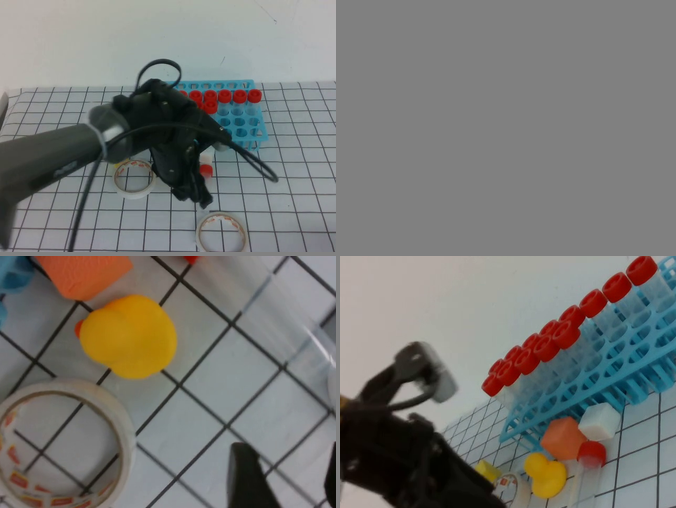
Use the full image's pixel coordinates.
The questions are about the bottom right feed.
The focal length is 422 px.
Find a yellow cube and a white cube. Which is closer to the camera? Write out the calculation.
Yellow cube: pixel (488, 470), depth: about 54.2 cm
White cube: pixel (599, 422), depth: about 42.8 cm
Compare the depths: 42.8 < 54.2
Answer: white cube
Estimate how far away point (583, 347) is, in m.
0.448
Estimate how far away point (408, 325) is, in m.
0.717
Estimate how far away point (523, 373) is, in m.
0.477
